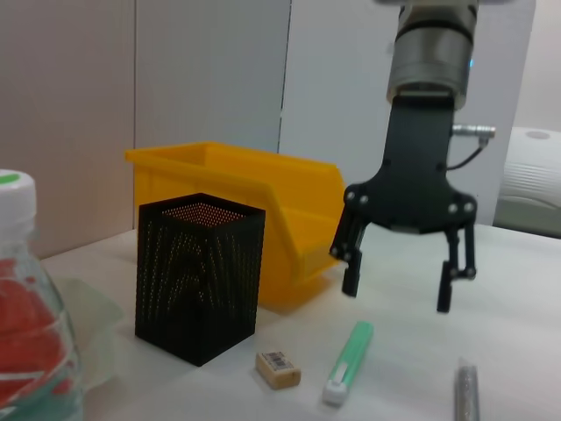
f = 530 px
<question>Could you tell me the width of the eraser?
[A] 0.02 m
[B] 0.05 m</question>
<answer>[A] 0.02 m</answer>
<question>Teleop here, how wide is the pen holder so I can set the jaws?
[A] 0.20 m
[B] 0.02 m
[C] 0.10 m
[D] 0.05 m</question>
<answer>[C] 0.10 m</answer>
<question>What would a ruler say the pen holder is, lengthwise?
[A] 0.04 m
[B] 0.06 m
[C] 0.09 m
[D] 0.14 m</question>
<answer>[D] 0.14 m</answer>
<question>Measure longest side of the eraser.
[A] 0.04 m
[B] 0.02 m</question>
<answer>[A] 0.04 m</answer>
